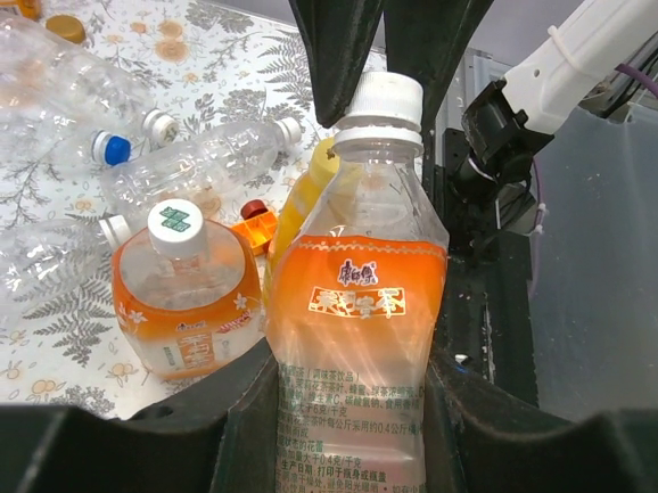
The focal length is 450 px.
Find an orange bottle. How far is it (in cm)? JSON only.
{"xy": [186, 273], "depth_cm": 26.5}
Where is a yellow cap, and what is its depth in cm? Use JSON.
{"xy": [325, 162], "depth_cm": 26.4}
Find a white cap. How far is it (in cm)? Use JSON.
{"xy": [175, 222], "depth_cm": 24.2}
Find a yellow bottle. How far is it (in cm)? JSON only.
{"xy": [304, 194], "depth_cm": 28.7}
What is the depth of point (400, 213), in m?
0.124
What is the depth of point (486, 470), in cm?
5.5
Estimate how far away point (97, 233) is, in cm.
41.4
